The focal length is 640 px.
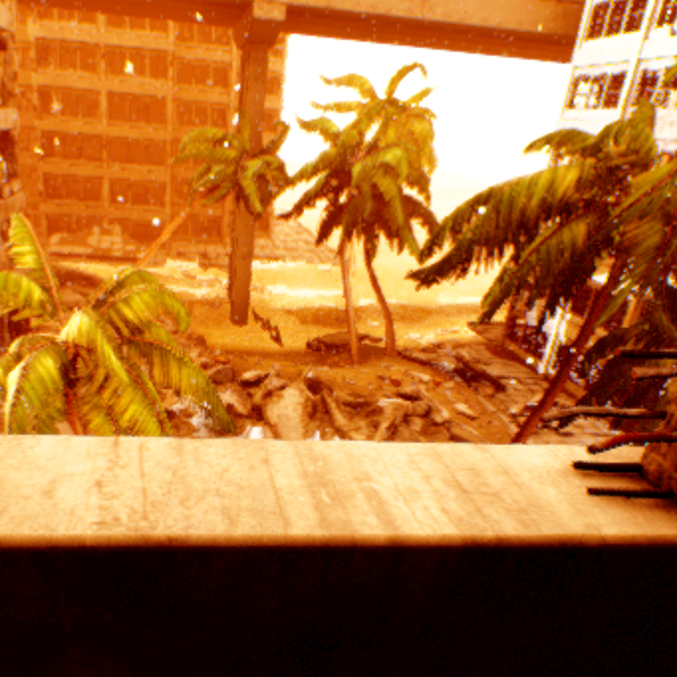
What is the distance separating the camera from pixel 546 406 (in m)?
16.3

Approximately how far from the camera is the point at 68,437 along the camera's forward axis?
58.1 inches

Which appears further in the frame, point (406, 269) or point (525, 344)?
point (406, 269)

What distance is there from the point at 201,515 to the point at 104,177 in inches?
2132

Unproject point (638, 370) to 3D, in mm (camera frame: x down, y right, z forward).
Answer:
(82, 627, 1452)

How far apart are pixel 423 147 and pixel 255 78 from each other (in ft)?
38.2

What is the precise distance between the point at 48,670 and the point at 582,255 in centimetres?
1325

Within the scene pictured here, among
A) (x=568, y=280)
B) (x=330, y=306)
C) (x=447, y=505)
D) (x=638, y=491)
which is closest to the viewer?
(x=447, y=505)

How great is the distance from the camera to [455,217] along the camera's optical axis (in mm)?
15353

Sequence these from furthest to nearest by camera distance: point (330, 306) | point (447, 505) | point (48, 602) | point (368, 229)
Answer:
1. point (330, 306)
2. point (368, 229)
3. point (447, 505)
4. point (48, 602)

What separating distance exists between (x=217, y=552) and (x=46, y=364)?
9.49 m

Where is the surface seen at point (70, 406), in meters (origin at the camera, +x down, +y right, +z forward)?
(1.37, -5.41, 12.16)

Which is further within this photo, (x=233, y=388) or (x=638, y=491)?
(x=233, y=388)

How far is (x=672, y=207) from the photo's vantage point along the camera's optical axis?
12.0 m

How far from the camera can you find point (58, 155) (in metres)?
59.4

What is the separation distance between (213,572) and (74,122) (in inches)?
2147

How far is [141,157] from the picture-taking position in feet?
213

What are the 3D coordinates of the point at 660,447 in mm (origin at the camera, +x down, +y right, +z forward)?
(284, 779, 1654)

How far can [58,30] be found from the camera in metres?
47.1

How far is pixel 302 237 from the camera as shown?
68763mm

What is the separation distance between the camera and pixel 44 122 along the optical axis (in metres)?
48.4

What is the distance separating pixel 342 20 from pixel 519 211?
98.4 ft
